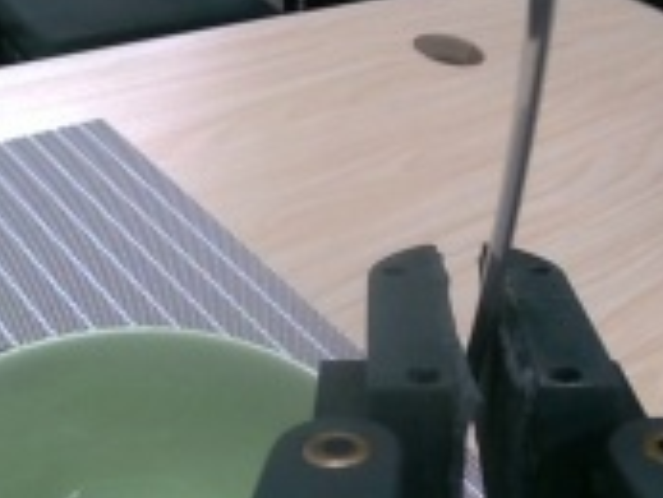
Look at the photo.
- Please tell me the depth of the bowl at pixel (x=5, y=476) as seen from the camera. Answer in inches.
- 7.6 inches from the camera.
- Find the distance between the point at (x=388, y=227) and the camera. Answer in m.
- I'd say 0.382 meters.
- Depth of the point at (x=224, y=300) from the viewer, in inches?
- The camera is 12.9 inches from the point at (x=224, y=300).
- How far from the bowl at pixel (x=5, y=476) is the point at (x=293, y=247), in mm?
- I get 185 millimeters.
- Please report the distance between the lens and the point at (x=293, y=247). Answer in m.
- That's 0.360 meters.
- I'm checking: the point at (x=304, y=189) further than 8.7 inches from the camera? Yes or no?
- yes
